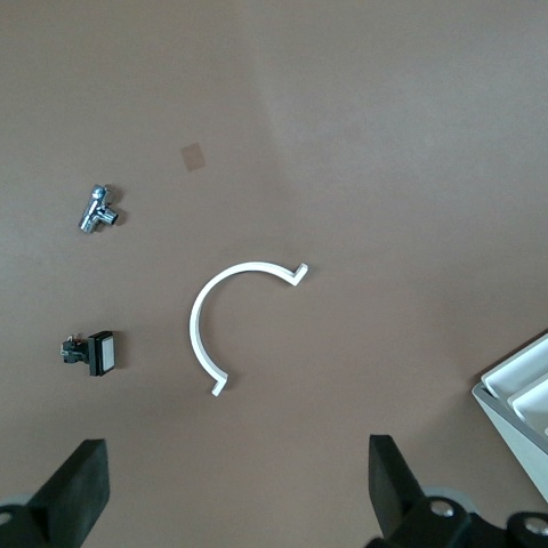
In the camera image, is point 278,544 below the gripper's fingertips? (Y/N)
Y.
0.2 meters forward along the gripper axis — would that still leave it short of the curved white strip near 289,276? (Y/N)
Y
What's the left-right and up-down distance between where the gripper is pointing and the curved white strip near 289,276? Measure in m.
Move 0.04 meters right and 0.03 meters up to align with the curved white strip near 289,276.
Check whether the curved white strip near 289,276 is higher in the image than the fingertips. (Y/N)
Y.
